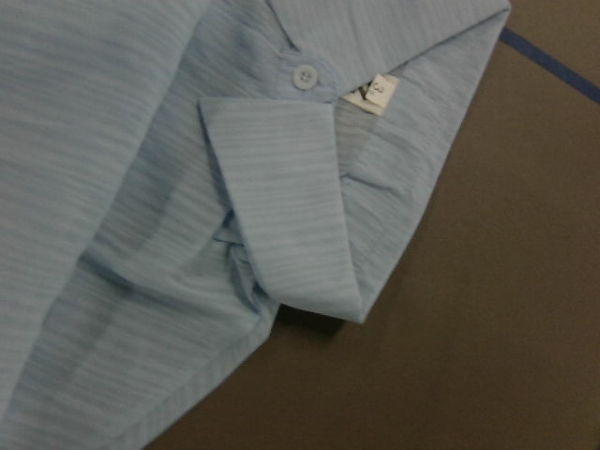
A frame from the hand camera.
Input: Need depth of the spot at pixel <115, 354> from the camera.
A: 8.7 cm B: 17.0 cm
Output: B
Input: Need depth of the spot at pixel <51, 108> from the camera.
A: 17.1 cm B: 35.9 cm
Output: A
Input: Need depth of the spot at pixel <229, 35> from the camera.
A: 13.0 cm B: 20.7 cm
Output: B
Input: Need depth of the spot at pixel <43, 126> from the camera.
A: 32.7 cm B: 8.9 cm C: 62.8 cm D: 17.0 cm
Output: D
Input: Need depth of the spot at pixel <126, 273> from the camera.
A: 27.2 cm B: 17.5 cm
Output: B
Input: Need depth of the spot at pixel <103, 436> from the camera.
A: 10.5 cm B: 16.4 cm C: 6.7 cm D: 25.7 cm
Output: B
